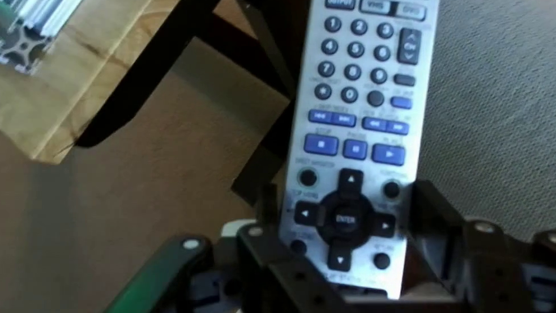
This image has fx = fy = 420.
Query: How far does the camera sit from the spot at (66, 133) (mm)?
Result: Approx. 350 mm
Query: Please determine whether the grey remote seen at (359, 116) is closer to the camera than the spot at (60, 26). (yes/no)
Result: Yes
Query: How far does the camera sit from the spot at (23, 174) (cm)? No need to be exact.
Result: Approx. 134 cm
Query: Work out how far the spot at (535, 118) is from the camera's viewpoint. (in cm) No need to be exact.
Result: Approx. 35 cm
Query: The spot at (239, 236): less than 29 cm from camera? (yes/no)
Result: Yes
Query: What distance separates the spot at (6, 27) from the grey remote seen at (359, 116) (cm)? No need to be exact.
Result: Approx. 29 cm
